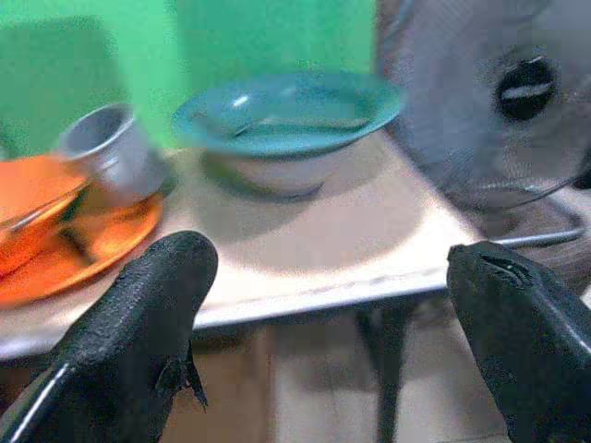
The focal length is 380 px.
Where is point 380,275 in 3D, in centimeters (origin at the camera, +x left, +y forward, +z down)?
(-6.2, 28.3, 4.0)

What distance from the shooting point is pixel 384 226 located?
333 millimetres

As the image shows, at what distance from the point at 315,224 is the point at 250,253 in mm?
65

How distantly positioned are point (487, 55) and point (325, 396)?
75.8 cm

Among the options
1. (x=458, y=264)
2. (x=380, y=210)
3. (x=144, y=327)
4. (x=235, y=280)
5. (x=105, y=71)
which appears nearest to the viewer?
(x=144, y=327)

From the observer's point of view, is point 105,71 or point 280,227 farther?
point 105,71

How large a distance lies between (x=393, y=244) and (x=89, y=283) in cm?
24.4

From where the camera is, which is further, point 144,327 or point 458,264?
point 458,264

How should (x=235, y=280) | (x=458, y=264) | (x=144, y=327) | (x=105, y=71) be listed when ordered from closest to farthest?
(x=144, y=327) < (x=458, y=264) < (x=235, y=280) < (x=105, y=71)

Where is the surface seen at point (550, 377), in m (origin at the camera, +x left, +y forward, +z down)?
(-0.042, 0.063, 0.026)

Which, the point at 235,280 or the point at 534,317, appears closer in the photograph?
the point at 534,317

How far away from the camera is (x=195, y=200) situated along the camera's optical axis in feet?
1.261

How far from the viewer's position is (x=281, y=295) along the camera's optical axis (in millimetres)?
273

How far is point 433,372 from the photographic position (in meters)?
0.907

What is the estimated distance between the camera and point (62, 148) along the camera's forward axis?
33.7cm

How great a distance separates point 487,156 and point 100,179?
1.990 feet

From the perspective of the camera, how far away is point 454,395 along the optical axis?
86.0 centimetres

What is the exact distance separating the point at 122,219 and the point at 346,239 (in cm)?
20.8

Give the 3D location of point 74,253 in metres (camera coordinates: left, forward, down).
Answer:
(0.190, 0.319, 0.026)

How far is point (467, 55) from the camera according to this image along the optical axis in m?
0.559

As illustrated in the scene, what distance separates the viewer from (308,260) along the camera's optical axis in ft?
0.990

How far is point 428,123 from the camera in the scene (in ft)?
2.009

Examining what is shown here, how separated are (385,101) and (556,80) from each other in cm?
39.5
